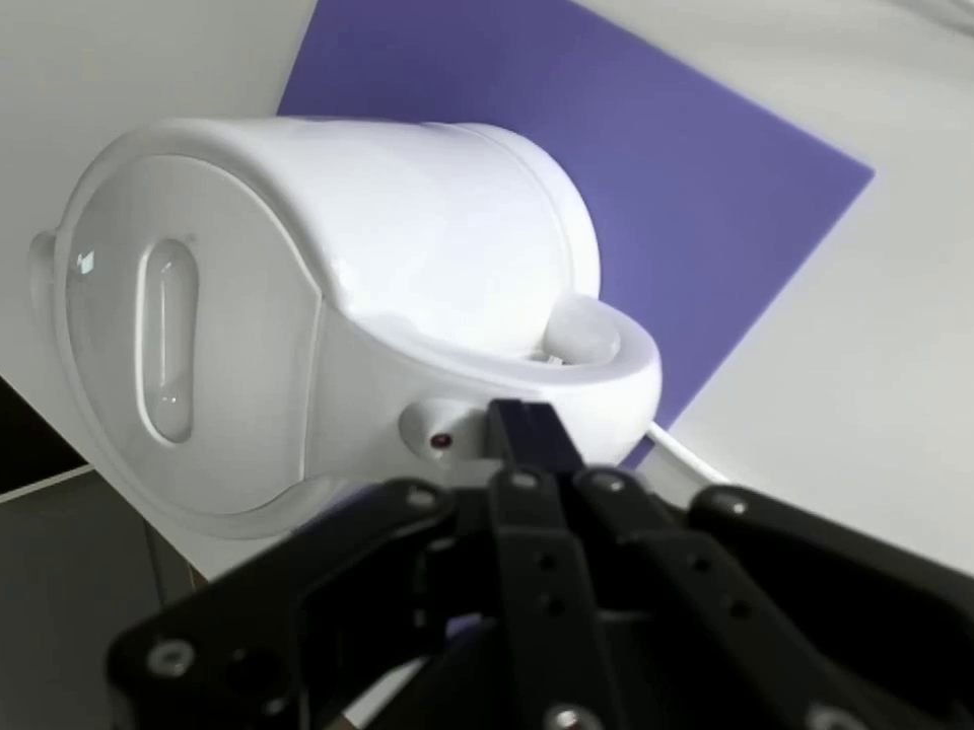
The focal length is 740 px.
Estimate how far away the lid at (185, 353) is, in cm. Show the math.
Real span ≈ 10.4 cm
Edge pixels: (180, 508), (192, 159)
Apparent span = √((192 - 180)² + (508 - 159)²) = 349 px
Depth = focal length · real span / apparent span = 740 · 10.4 / 349 = 22.1 cm
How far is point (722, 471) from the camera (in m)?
0.318
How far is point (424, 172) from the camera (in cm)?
24.0
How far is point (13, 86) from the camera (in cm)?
54.3
